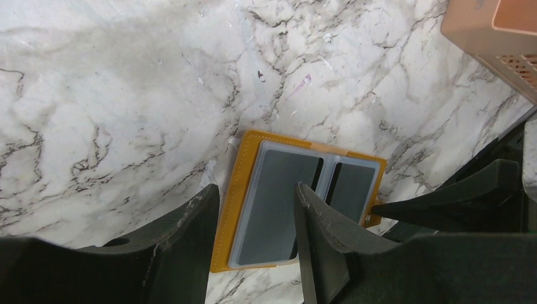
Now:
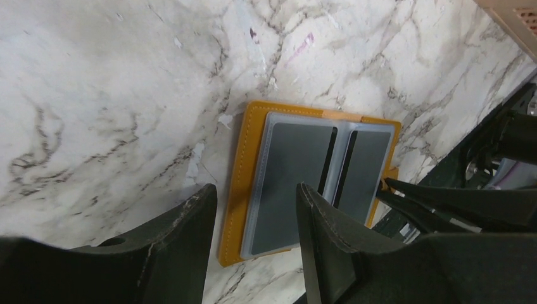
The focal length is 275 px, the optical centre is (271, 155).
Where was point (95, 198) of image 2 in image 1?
[127, 198]
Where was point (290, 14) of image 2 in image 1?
[292, 59]
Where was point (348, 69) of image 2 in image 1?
[342, 104]
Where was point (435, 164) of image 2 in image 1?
[430, 192]
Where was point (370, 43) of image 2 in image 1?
[361, 83]
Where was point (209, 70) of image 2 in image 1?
[223, 102]
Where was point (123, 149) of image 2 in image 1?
[152, 160]
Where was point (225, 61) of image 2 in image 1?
[236, 95]
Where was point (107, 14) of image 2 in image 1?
[151, 60]
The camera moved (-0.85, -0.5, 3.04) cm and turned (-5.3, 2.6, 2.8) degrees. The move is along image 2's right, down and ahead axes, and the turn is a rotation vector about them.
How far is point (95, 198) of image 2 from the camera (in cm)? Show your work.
Match in image 1: (127, 198)
Lens distortion: small
Without the rotation = (127, 198) rotated by (5.3, -2.6, -2.8) degrees = (114, 180)
Disparity in x = 114 - 95 = 19 px
Pixels from centre = 114 - 271 = -157 px
Depth = (focal length * move right - pixels from centre * move ahead) / disparity = (275 * (-0.85) - (-157) * 3.04) / 19 = (-233.75 - (-477.28)) / 19 = 243.53 / 19 = 12.8 cm
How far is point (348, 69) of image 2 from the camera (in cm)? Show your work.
Match in image 1: (342, 104)
Lens distortion: small
Without the rotation = (342, 104) rotated by (5.3, -2.6, -2.8) degrees = (327, 75)
Disparity in x = 327 - 348 = -21 px
Pixels from centre = 327 - 271 = 56 px
Depth = (focal length * move right - pixels from centre * move ahead) / disparity = (275 * (-0.85) - 56 * 3.04) / (-21) = (-233.75 - 170.24) / (-21) = -403.99 / (-21) = 19.2 cm
